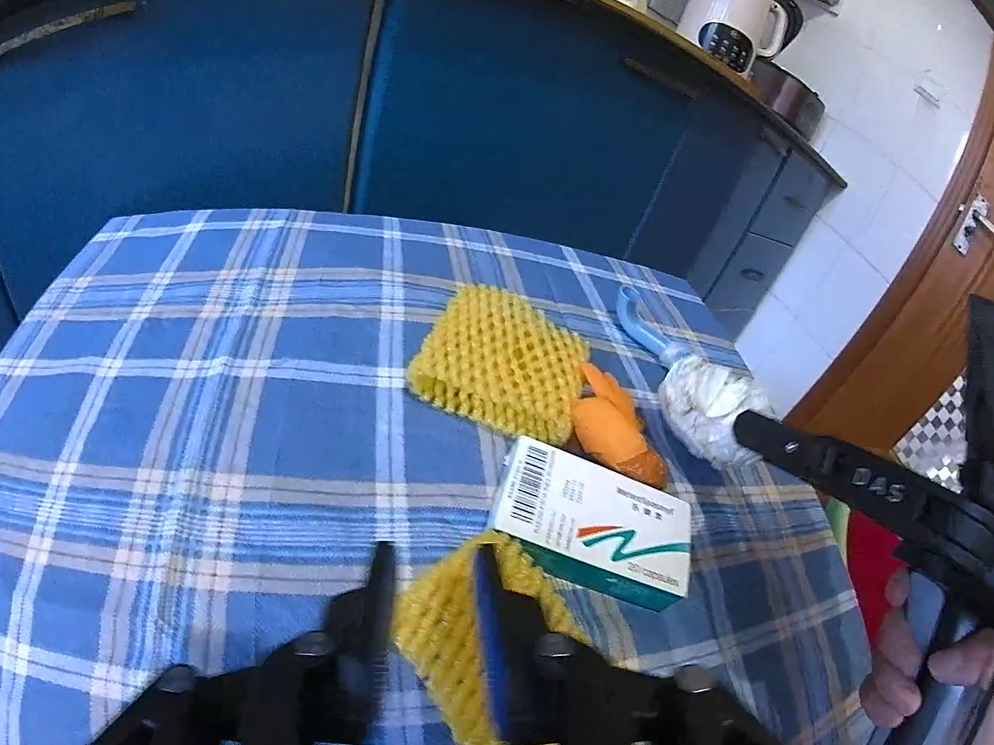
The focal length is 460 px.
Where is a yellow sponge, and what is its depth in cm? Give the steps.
Position in the image: (492, 363)
Edge pixels: (430, 332), (579, 390)
Size in pixels = sqrt((579 - 430)^2 + (390 - 332)^2) = 160 px
Actual size ≈ 7.8 cm
Distance from the camera = focal length * actual size / size in pixels = 460 * 7.8 / 160 = 22.4 cm
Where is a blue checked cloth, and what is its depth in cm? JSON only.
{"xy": [187, 454], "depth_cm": 17.6}
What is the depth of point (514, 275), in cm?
31.7
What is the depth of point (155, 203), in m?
0.322
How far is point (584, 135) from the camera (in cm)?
45.4
